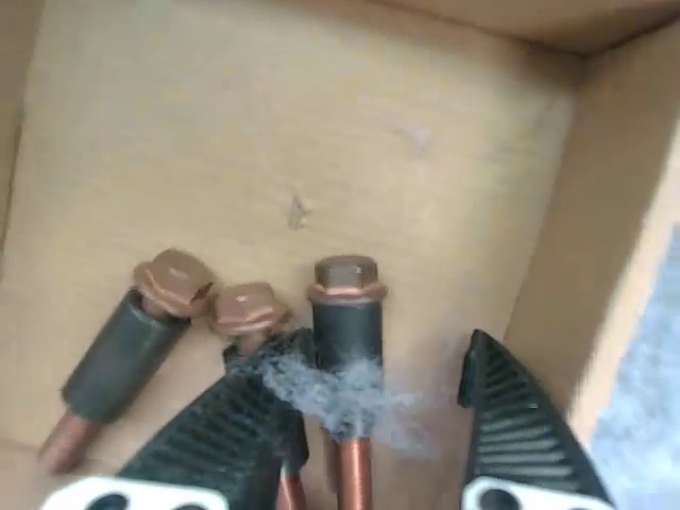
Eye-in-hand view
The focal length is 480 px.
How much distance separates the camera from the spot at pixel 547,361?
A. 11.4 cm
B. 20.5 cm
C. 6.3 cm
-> A
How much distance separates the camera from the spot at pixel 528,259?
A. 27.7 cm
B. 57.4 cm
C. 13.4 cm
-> C
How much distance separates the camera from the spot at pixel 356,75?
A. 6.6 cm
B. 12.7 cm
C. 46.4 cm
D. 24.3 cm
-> B
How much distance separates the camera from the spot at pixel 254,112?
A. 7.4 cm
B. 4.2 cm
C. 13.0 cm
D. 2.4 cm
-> C
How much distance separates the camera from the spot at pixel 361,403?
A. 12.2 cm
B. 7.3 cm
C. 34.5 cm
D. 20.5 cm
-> A
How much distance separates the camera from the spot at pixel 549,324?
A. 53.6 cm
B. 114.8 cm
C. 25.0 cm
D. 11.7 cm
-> D
